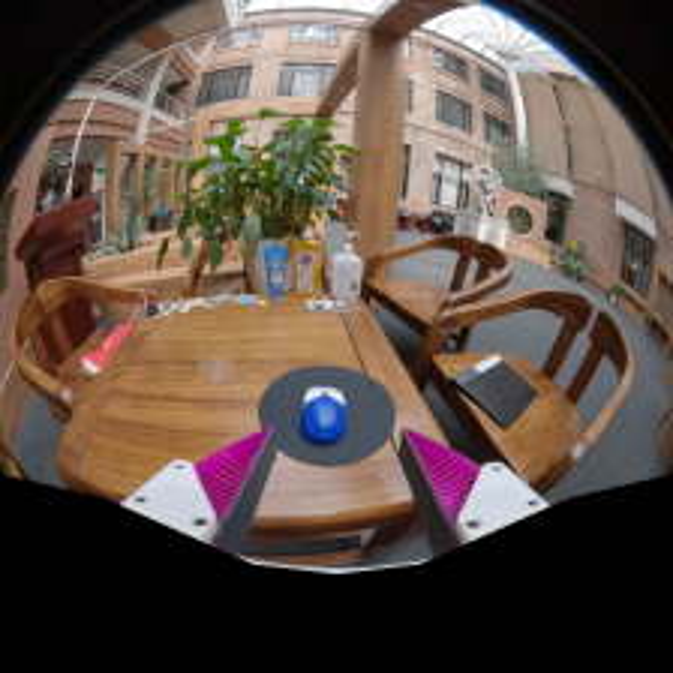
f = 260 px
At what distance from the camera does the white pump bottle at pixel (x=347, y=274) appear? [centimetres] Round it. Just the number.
74
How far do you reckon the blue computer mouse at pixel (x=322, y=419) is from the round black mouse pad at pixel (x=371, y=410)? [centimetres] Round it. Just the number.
10
